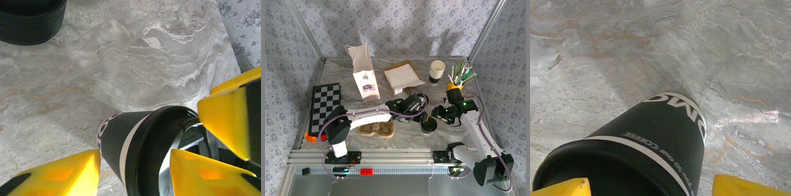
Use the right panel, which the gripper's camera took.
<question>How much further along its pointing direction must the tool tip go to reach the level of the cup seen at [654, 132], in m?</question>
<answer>0.044 m.</answer>
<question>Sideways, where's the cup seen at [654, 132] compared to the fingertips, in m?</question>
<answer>Right: 0.002 m.</answer>
